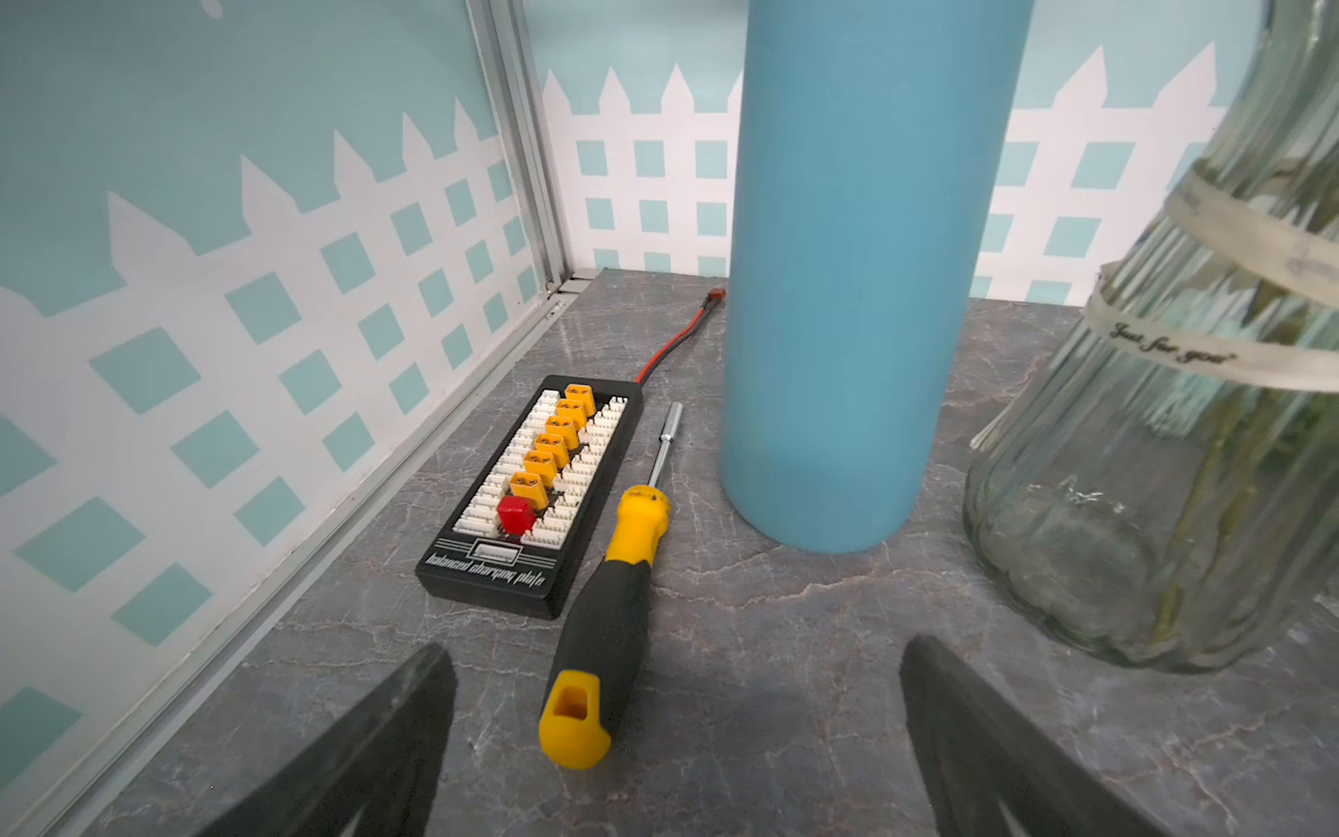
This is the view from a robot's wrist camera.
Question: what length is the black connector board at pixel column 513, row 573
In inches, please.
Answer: about 5.2 inches

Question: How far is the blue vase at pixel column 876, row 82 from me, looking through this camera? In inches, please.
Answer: about 4.4 inches

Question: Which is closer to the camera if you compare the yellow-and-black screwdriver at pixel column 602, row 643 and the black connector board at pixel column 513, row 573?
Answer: the yellow-and-black screwdriver

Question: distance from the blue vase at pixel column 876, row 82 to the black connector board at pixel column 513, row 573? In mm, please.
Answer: about 206 millimeters

